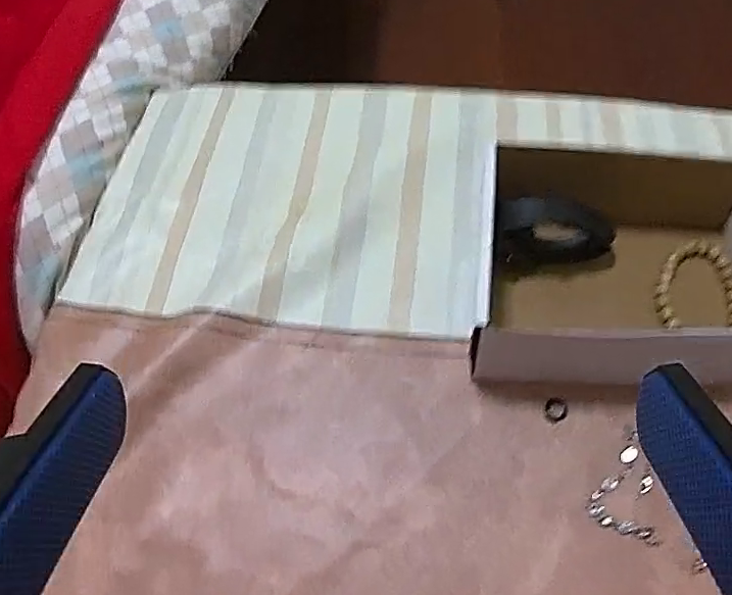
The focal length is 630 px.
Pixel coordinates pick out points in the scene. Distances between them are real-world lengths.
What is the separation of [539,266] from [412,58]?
85.7cm

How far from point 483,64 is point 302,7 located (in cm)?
42.0

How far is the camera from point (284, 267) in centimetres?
38.5

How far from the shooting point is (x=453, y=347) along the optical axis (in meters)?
0.356

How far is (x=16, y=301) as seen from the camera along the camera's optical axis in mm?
392

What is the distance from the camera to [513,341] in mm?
292

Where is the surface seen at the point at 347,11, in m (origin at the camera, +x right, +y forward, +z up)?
(-0.040, 1.201, 0.588)

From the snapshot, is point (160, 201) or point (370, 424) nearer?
point (370, 424)

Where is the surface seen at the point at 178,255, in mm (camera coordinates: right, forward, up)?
(-124, 401, 25)

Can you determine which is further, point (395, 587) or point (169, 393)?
point (169, 393)

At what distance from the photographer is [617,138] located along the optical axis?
42.1 centimetres

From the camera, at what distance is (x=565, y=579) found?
285 mm

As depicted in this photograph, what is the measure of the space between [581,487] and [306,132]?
12.08 inches

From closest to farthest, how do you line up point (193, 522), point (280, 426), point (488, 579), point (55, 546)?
point (55, 546), point (488, 579), point (193, 522), point (280, 426)

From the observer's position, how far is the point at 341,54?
1132 mm

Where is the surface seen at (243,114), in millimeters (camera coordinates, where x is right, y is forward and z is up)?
(-96, 463, 139)

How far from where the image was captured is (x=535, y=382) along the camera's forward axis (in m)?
0.339

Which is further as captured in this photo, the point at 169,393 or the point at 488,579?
the point at 169,393

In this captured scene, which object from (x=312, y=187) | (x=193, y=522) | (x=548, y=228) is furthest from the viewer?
(x=312, y=187)

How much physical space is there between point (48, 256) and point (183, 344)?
4.96 inches

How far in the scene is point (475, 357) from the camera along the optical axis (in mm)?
321

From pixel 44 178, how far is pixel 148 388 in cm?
17.6

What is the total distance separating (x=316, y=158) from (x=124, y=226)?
0.479 feet
